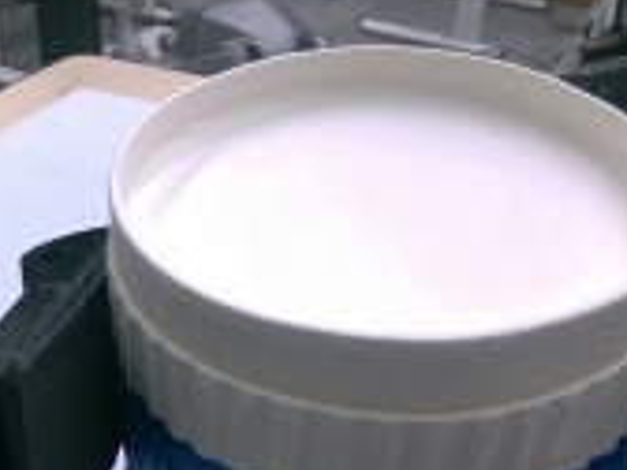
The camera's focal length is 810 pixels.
Which is closer to where the photo was taken from, pixel (x=169, y=434) or pixel (x=248, y=31)?
Pixel (x=169, y=434)
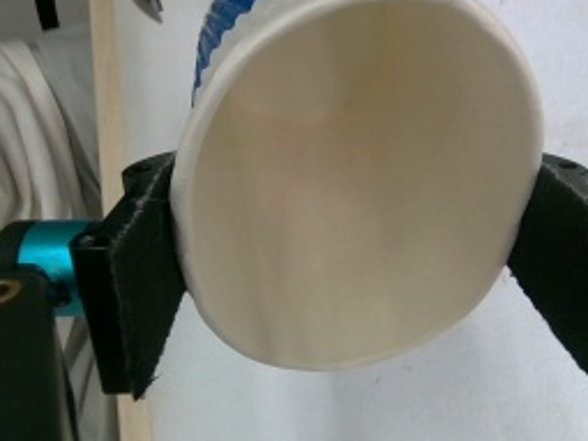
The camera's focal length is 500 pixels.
Which is closer to where the photo was taken from, pixel (x=291, y=400) or pixel (x=5, y=303)?
Pixel (x=5, y=303)
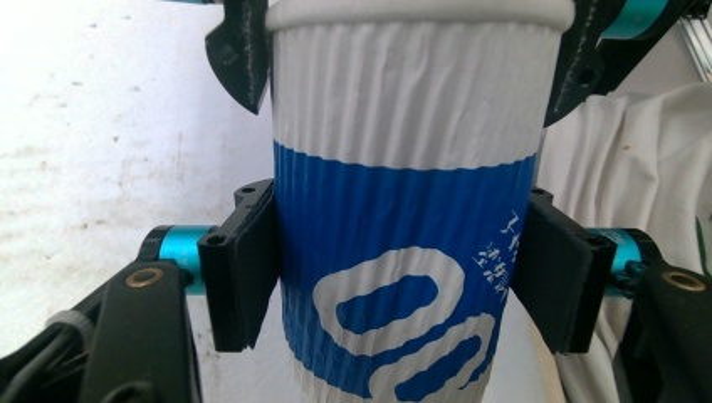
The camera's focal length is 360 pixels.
Which is closer to where the photo was taken from, pixel (x=425, y=333) or pixel (x=42, y=220)?
Pixel (x=425, y=333)
